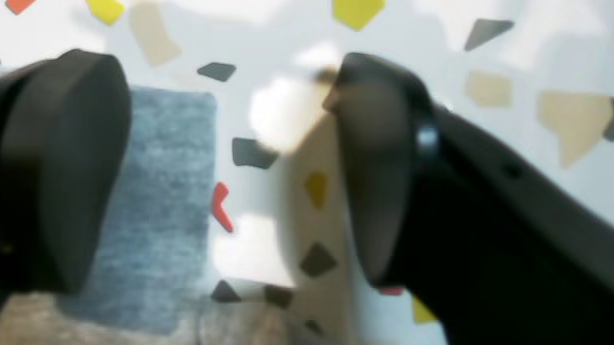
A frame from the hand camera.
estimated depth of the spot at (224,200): 0.141 meters
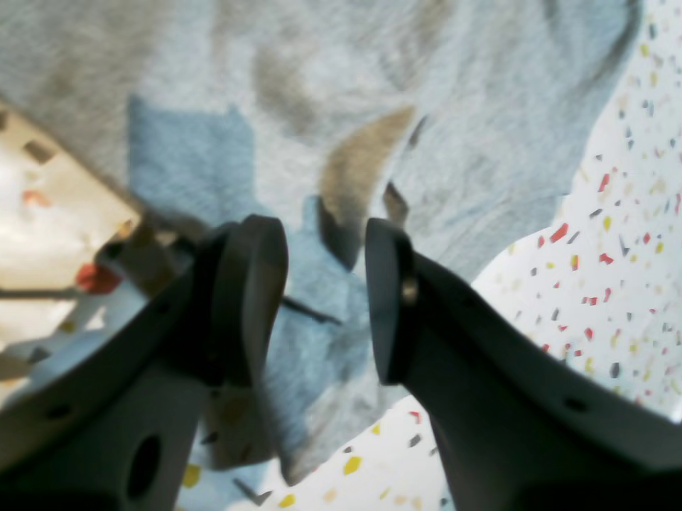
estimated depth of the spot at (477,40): 0.218 meters
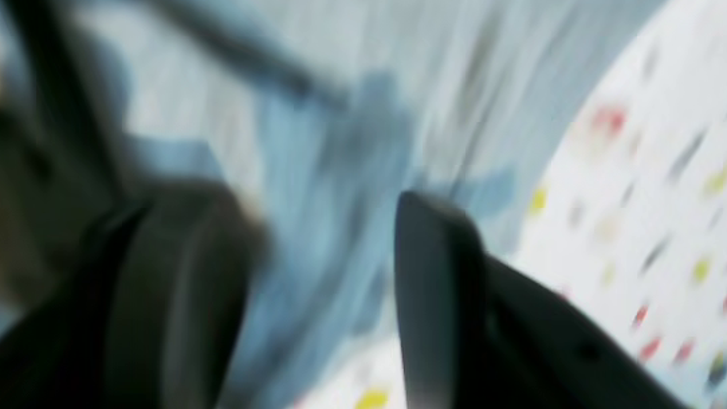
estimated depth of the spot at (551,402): 0.074 meters
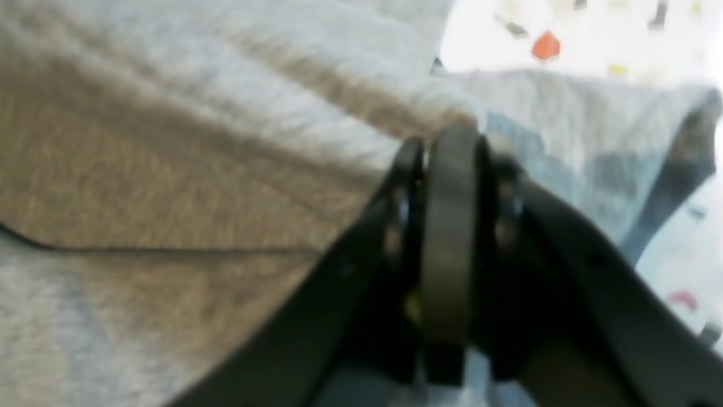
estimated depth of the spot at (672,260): 0.210 meters
